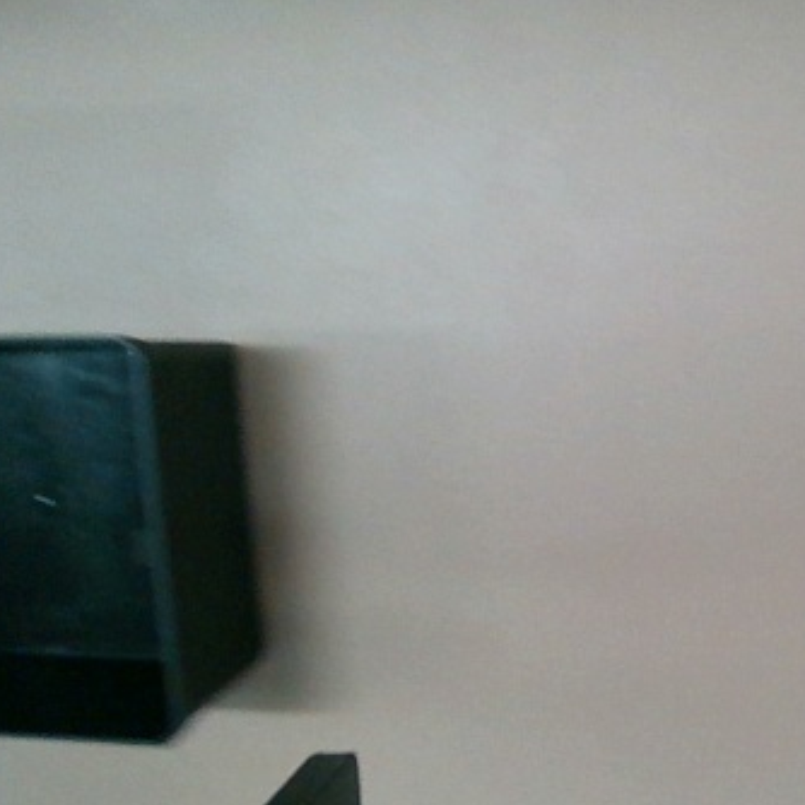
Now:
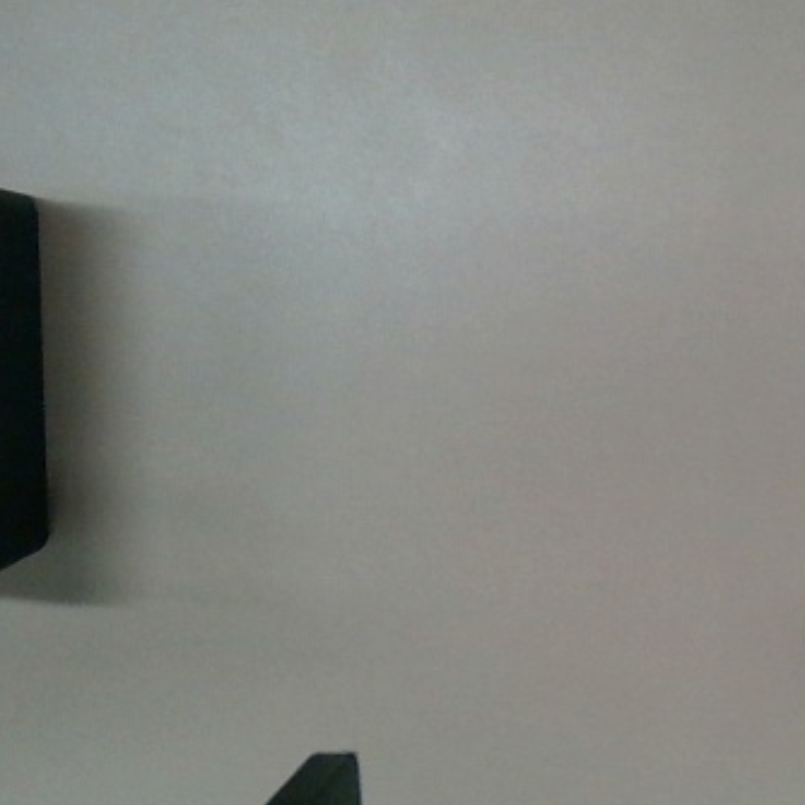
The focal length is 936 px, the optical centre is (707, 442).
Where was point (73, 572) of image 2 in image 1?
[287, 679]
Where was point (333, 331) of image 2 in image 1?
[503, 439]
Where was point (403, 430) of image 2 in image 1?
[575, 525]
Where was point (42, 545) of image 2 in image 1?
[259, 654]
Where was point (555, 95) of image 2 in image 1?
[691, 200]
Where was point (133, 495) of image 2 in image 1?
[335, 605]
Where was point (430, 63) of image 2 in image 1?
[571, 184]
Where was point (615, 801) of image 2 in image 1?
out of view
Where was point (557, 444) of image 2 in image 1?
[722, 526]
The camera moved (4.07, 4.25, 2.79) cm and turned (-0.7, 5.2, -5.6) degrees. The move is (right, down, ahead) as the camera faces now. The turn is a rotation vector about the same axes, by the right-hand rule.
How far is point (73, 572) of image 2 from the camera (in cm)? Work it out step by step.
Same point in image 1: (287, 679)
Lens distortion: too large to triangulate
Estimated depth ≈ 59.6 cm
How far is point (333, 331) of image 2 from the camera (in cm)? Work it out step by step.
Same point in image 1: (503, 439)
Lens distortion: small
With the camera's turn undone = (503, 439) rotated by (0.7, -5.2, 5.6) degrees = (414, 403)
Parallax in x = 414 − 333 = 81 px
Pixels from centre = 414 − 707 = -293 px
Depth = (focal length × move right − pixels from centre × move ahead) ÷ parallax = (936 × 4.07 − (-293) × 2.79) ÷ 81 = (3809.52 − (-817.47)) ÷ 81 = 4626.99 ÷ 81 = 57.1 cm
